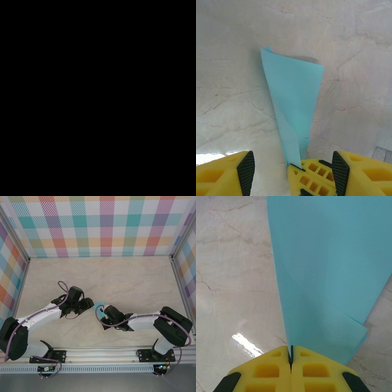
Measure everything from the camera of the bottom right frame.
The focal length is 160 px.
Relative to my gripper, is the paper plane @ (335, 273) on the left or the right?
Right for the paper plane @ (335, 273).

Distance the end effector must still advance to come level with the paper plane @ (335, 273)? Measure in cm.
Estimated 2.7 centimeters.

